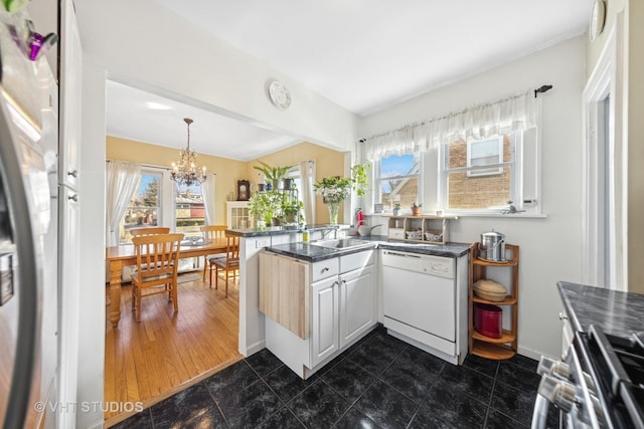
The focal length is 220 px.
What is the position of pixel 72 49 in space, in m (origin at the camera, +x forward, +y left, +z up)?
(0.91, 1.04, 0.69)

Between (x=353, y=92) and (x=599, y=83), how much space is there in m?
1.82

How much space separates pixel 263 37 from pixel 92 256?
6.02 feet

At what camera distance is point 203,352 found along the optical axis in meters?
1.86

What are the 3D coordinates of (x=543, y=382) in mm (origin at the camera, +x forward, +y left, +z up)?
(549, -558, -423)

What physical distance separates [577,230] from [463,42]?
5.45 ft

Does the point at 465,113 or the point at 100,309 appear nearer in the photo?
the point at 100,309

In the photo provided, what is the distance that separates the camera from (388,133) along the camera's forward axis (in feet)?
8.61

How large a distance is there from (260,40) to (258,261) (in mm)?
1783

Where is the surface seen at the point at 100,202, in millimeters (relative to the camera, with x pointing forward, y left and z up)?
(1211, 1231, 67)

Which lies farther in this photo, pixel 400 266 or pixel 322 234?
pixel 322 234

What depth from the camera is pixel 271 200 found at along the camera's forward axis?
2375 mm

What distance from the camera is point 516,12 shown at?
1444mm

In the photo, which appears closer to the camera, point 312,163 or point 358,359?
point 358,359

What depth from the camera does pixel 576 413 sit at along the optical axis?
470 millimetres

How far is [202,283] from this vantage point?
3596 millimetres

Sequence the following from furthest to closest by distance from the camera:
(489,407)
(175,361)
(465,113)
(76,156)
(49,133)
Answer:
(465,113) > (175,361) > (489,407) > (76,156) > (49,133)

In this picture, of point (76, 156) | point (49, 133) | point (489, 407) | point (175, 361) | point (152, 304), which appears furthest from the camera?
point (152, 304)

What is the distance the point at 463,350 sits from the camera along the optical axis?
5.77 ft

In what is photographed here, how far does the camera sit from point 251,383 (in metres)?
1.53

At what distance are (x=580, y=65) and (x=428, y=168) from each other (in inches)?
48.3

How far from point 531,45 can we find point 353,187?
1.93 metres

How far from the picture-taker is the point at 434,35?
5.36 feet
